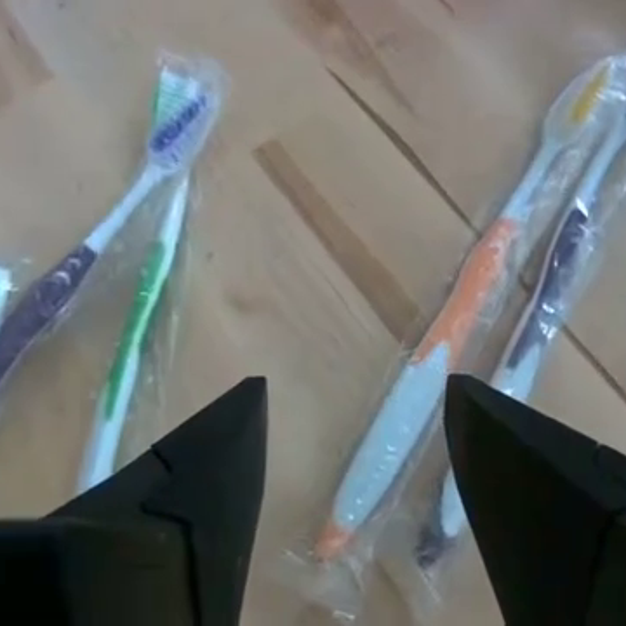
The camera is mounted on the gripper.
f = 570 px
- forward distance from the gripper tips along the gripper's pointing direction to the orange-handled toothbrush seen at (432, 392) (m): 0.05
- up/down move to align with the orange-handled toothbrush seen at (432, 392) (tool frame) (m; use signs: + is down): 0.03
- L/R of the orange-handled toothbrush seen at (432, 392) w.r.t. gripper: right
